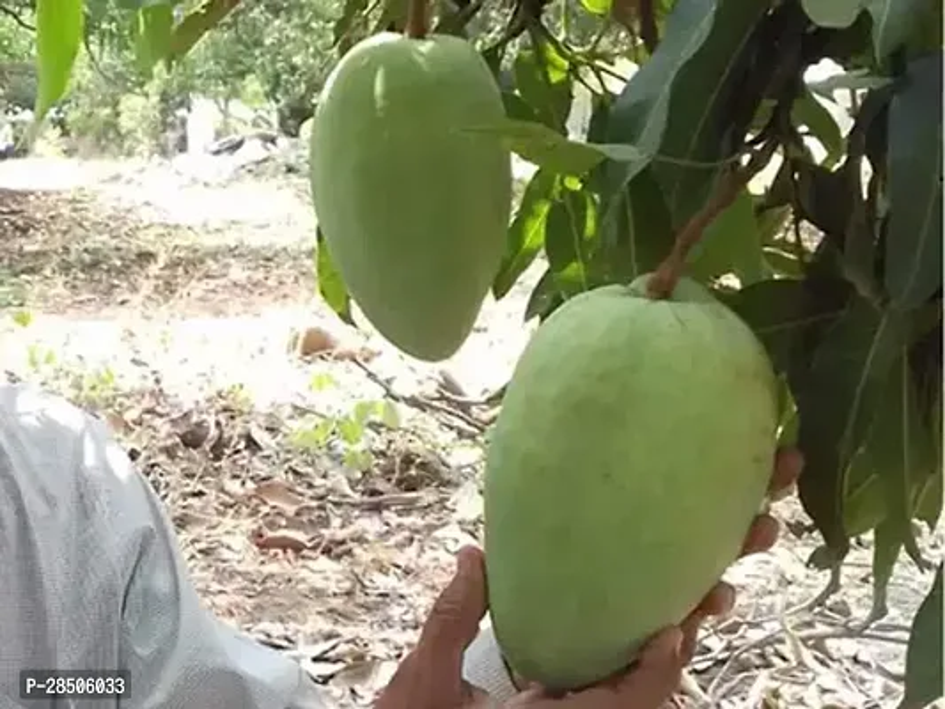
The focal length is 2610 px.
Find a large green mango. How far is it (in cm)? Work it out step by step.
Position in the image: (623, 475)
Edges: (541, 681), (697, 284)
Apparent span = √((697 - 541)² + (681 - 284)²) = 427 px
Real span ≈ 23.6 cm
Distance = focal length · real span / apparent span = 2610 · 23.6 / 427 = 144.3 cm
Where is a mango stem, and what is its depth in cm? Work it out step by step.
Position in the image: (702, 222)
Edges: (648, 295), (768, 140)
Apparent span = √((768 - 648)² + (295 - 140)²) = 196 px
Real span ≈ 11.2 cm
Distance = focal length · real span / apparent span = 2610 · 11.2 / 196 = 149.1 cm
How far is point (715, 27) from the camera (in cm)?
150.1
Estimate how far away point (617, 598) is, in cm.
144.3
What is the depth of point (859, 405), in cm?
149.9
